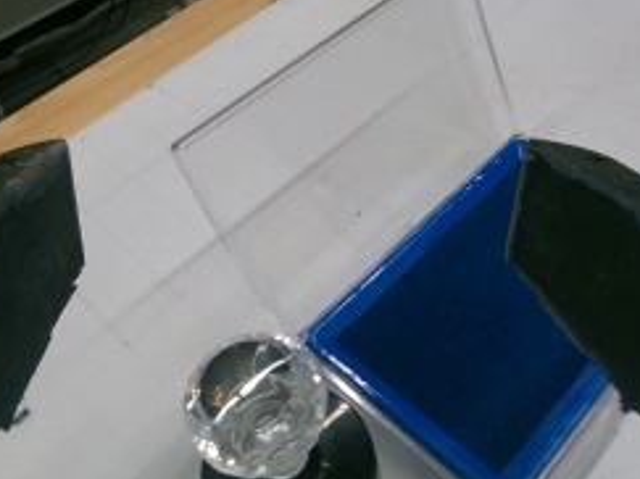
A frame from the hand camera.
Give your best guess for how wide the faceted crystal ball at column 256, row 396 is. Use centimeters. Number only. 3.2
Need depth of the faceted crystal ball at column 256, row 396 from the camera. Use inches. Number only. 5.2
